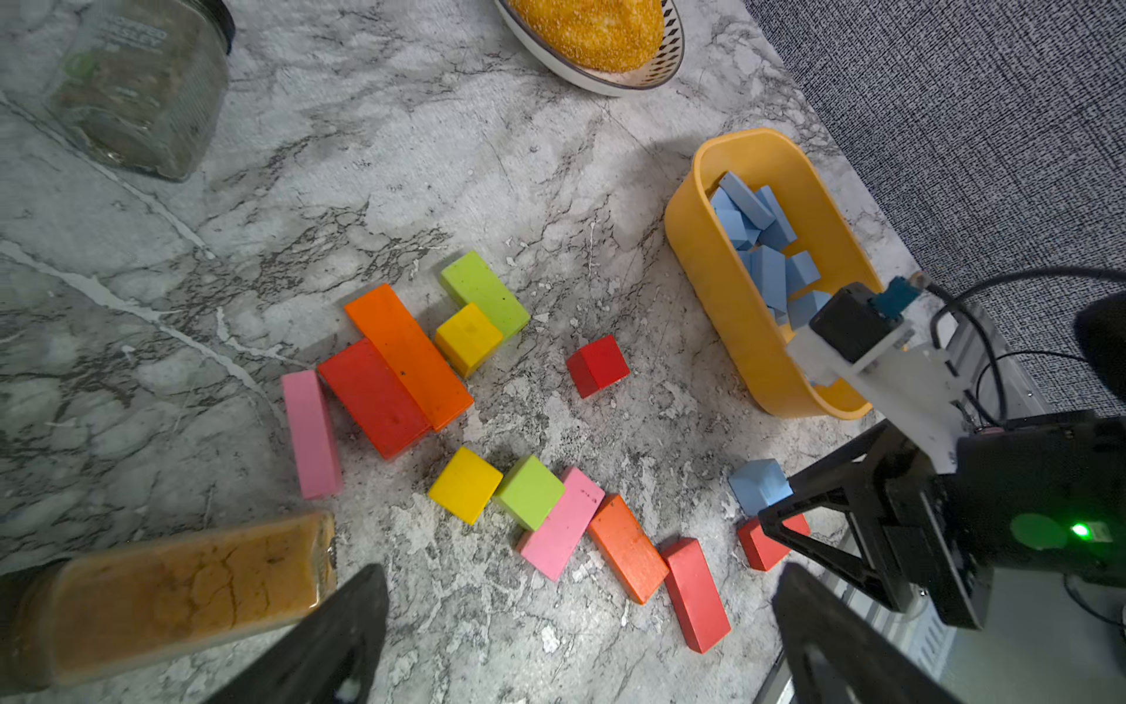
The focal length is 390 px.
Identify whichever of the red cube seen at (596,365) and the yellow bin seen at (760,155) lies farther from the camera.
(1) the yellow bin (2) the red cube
1
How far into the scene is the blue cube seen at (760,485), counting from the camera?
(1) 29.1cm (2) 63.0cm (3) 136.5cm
1
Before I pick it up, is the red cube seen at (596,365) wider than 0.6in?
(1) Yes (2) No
1
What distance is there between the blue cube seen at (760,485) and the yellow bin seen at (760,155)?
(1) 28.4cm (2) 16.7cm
1
